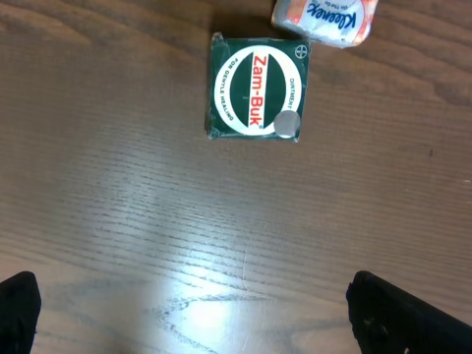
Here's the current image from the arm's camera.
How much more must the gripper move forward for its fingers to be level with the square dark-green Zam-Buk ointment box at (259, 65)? ~5.4 in
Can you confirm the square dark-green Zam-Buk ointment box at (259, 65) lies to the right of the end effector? Yes
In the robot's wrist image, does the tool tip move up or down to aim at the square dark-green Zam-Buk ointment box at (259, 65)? Up
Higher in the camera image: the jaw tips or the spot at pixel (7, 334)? The jaw tips
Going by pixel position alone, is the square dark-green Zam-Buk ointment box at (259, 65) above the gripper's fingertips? Yes
